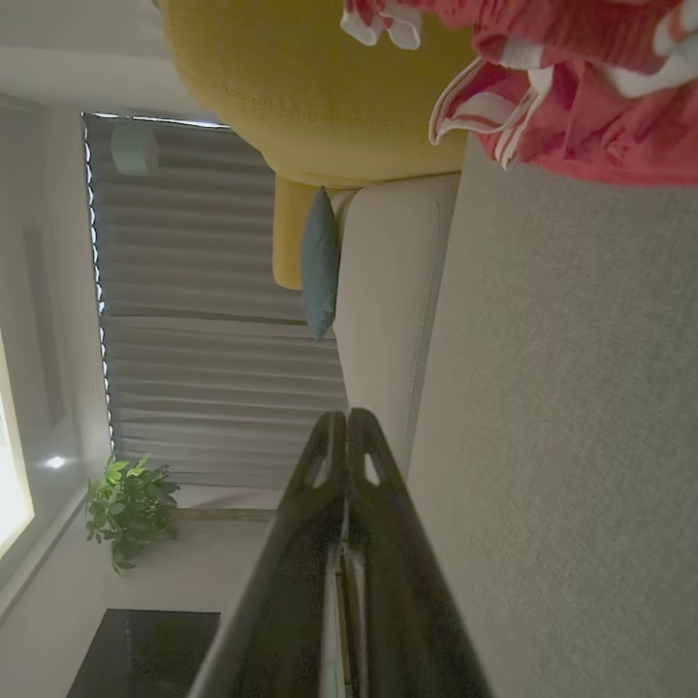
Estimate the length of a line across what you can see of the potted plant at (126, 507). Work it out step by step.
Actual size ~ 75.8 cm
Edges: (88, 539), (168, 473)
Size in the image = sqrt((168 - 88)**2 + (539 - 473)**2) = 104 px
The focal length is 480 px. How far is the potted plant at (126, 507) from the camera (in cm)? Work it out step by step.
Distance from the camera = focal length * actual size / size in the image = 480 * 75.8 / 104 = 349.8 cm
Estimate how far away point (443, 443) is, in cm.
35.4
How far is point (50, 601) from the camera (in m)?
3.120
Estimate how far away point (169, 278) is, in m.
3.747
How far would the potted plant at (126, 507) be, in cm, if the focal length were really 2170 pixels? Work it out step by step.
Distance from the camera = focal length * actual size / size in the image = 2170 * 75.8 / 104 = 1581.6 cm
